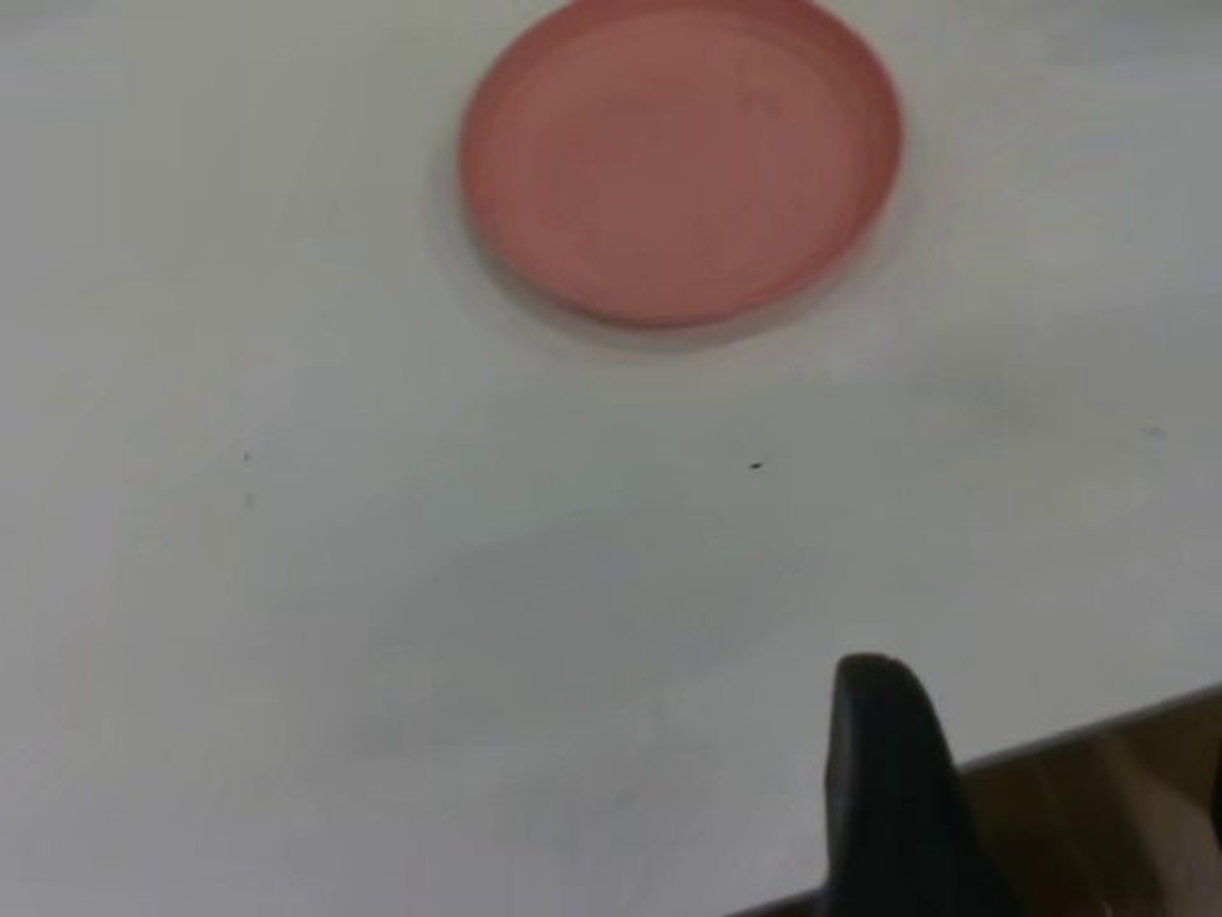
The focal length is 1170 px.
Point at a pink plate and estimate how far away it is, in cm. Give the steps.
Pixel: (676, 161)
Endpoints: (461, 163), (898, 163)
Size in the image = 898 - 461 = 437 px
True size ~ 19.9 cm
Distance from the camera = focal length * true size / size in the image = 1170 * 19.9 / 437 = 53.3 cm
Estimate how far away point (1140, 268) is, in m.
0.51
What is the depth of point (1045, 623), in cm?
44.1
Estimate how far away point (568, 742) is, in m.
0.43
